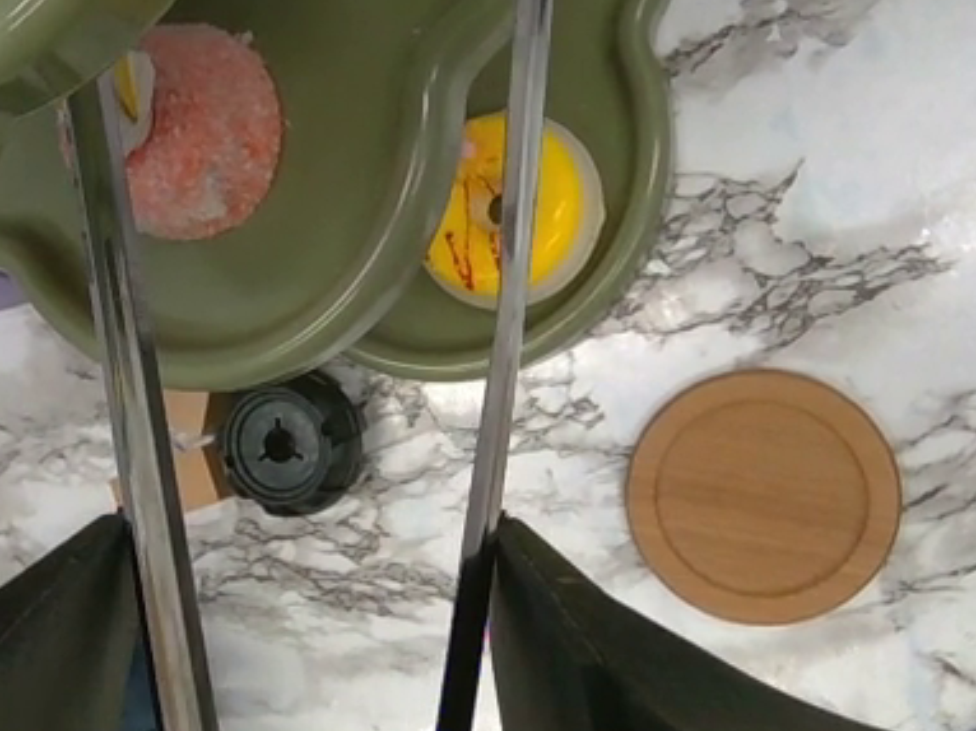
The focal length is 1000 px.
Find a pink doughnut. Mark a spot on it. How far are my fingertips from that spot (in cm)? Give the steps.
Where the fingertips would meet: at (313, 540), depth ≈ 14.9 cm
Pink doughnut: at (205, 166), depth ≈ 24.2 cm
Ahead = object depth - fingertip depth = 24.2 - 14.9 = 9.3 cm
Right of the fingertips ≈ -3.0 cm
Down from the fingertips ≈ -7.9 cm
Total distance = sqrt(ahead^2 + right^2 + down^2) = sqrt(9.3^2 + (-3.0)^2 + (-7.9)^2) = 12.6 cm
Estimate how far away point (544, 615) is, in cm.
10.4
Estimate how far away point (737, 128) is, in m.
0.344
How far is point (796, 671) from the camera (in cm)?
35.3
